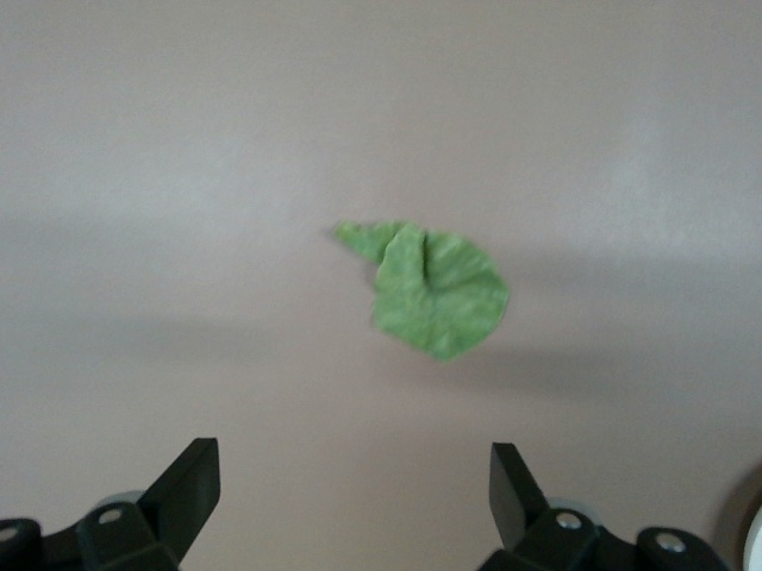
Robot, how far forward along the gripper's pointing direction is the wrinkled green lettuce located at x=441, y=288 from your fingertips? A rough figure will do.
22 cm.
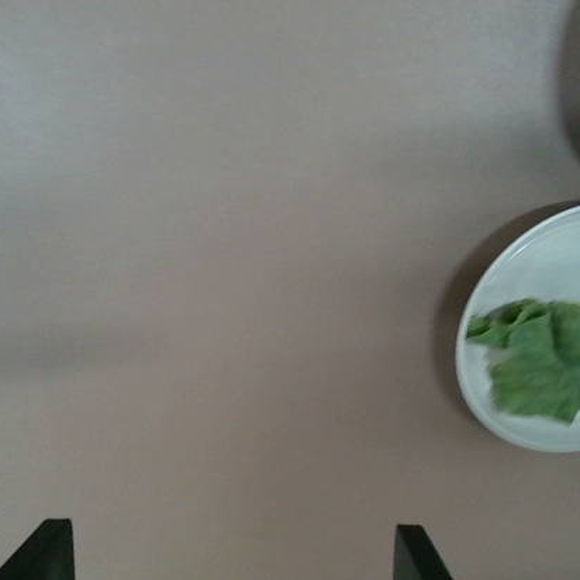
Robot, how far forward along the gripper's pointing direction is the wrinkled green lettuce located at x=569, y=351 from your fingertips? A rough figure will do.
25 cm.
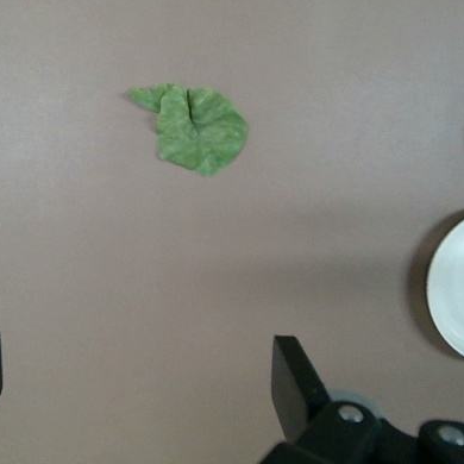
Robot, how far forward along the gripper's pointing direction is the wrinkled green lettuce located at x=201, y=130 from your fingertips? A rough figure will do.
41 cm.
